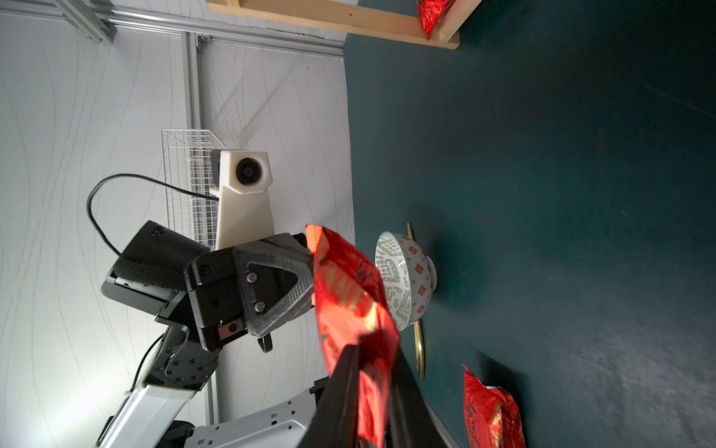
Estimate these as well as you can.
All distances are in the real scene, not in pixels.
distance pixel (603, 32) to pixel (254, 226)	26 cm
distance pixel (385, 401) to pixel (597, 350)	17 cm
distance pixel (524, 118) to pixel (307, 290)	20 cm
closer to viewer pixel (366, 109) vs pixel (603, 32)	pixel (603, 32)
depth to pixel (385, 401)	7 cm
depth reading for pixel (524, 118)	20 cm
distance camera to pixel (307, 290)	16 cm
depth to pixel (254, 226)	20 cm
